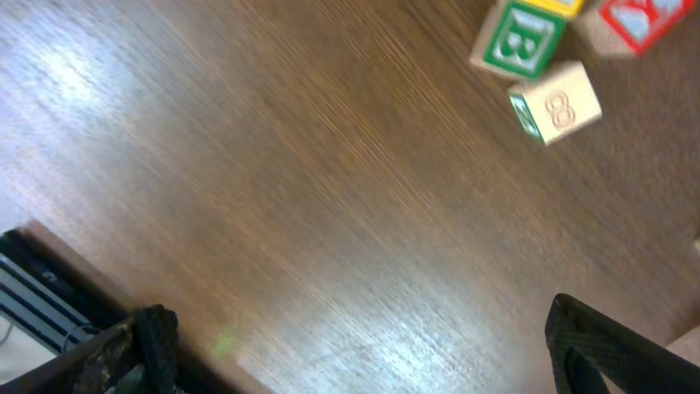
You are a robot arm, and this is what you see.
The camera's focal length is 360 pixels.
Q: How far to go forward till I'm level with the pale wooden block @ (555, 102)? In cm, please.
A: About 11.3 cm, forward only.
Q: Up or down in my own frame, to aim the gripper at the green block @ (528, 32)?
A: To aim directly at the green block @ (528, 32), the end effector must shift, in its own frame, up.
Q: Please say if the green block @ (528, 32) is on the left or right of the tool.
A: From what I can see, right.
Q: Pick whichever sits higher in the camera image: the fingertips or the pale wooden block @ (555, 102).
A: In the camera image, the pale wooden block @ (555, 102) appears higher than the fingertips.
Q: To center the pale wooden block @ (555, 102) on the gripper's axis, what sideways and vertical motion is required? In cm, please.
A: It's 10.5 cm to the right and 3.7 cm up in the gripper's frame.
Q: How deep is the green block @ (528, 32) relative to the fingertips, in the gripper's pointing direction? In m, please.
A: About 0.118 m.
